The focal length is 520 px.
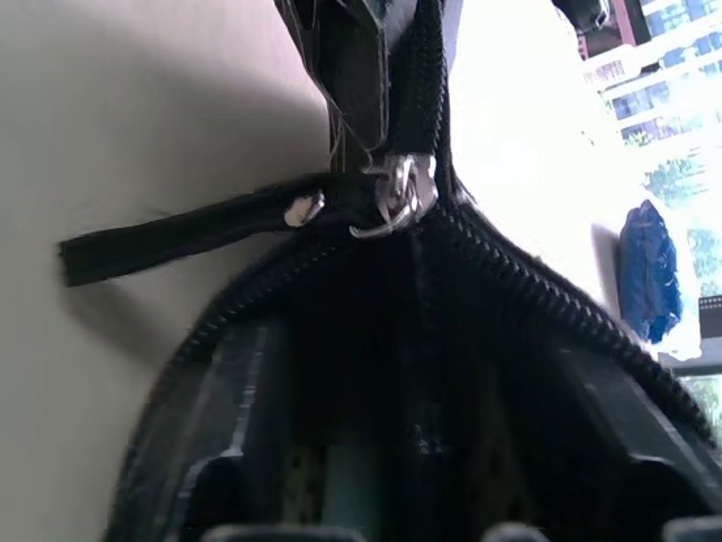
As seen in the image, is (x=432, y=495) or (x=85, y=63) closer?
(x=432, y=495)

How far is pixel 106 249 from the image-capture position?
0.09 meters

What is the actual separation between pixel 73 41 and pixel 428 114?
0.09m

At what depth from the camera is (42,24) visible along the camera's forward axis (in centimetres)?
10.4

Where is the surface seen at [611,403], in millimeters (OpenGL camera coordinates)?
(30, -16, -61)

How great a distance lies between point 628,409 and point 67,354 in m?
0.09

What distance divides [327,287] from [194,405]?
0.088 feet

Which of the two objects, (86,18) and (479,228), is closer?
(479,228)

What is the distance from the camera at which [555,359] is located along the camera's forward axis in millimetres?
66

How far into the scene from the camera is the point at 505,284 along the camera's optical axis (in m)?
0.07

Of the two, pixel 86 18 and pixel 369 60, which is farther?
pixel 86 18

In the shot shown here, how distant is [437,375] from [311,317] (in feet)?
0.07

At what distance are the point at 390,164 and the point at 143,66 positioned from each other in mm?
80

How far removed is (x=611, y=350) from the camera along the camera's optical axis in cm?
6.9

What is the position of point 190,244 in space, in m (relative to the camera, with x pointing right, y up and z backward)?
(-0.028, 0.004, -0.084)

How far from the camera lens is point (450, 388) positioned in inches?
3.07

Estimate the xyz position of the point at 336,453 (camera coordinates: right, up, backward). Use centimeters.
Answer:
(-0.4, -2.7, -7.6)

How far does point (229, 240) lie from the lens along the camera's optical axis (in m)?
0.09

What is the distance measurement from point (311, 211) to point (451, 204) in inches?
0.83

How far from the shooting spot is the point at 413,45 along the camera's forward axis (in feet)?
0.24

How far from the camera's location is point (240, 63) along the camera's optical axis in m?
0.14
